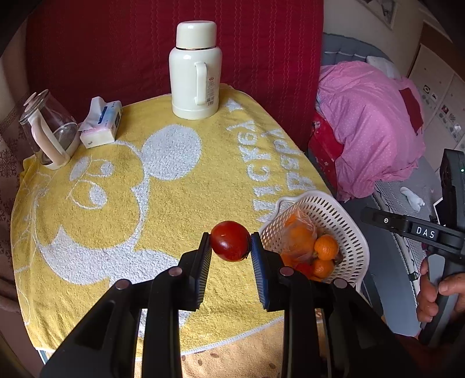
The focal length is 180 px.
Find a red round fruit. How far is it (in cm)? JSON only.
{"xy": [230, 245], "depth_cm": 10.9}
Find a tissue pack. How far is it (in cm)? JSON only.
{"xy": [100, 125], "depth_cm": 31.9}
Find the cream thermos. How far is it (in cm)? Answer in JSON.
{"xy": [196, 70], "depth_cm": 28.8}
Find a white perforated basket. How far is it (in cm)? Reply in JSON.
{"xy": [343, 217], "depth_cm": 24.6}
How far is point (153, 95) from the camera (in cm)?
73.1
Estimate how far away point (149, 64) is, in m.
0.616
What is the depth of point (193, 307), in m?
0.067
